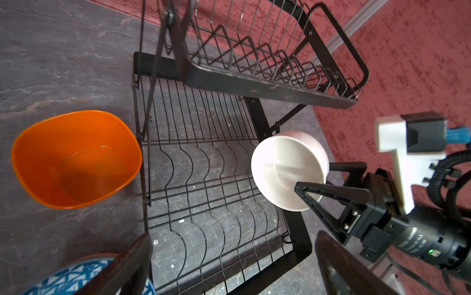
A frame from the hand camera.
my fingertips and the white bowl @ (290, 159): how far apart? ~7.1 in
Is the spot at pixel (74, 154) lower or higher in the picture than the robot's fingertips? higher
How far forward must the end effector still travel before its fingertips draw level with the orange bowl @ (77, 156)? ~6.2 in
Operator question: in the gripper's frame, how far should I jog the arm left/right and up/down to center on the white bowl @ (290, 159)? 3.4 in right, then 1.7 in down
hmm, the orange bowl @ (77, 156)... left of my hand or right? left
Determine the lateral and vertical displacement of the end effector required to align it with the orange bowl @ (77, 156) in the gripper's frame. 9.4 in left, then 1.5 in down
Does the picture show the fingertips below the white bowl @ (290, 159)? yes
